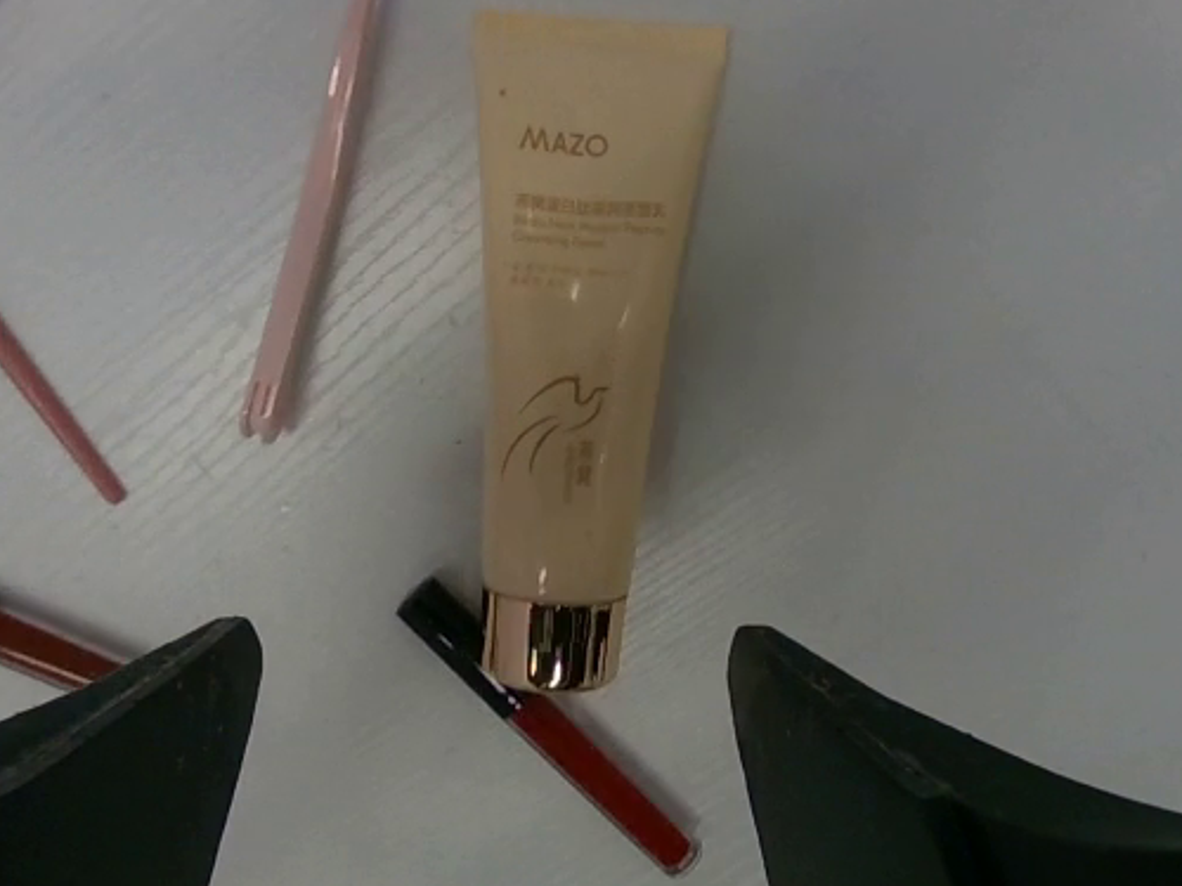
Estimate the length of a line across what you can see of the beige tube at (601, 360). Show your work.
Actual span ≈ 14.2 cm
Edge pixels: (601, 22), (601, 683)
Span in the image = 683 - 22 = 661 px
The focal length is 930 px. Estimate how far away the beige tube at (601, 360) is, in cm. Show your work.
Depth = focal length * actual span / span in the image = 930 * 14.2 / 661 = 20.0 cm
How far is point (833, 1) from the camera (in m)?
0.194
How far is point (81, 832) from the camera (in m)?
0.091
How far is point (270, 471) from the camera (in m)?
0.223
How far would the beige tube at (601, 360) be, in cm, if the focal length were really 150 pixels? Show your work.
Depth = focal length * actual span / span in the image = 150 * 14.2 / 661 = 3.2 cm
